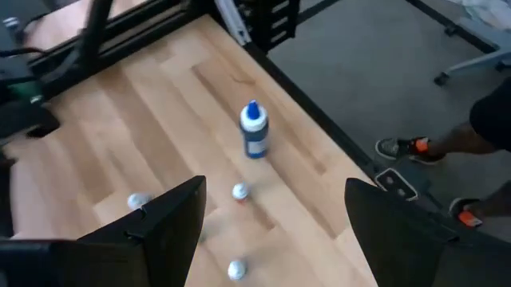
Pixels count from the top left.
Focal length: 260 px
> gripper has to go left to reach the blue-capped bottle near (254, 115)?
Yes.
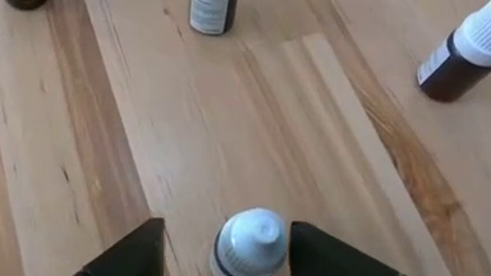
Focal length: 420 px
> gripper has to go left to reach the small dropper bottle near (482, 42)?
No.
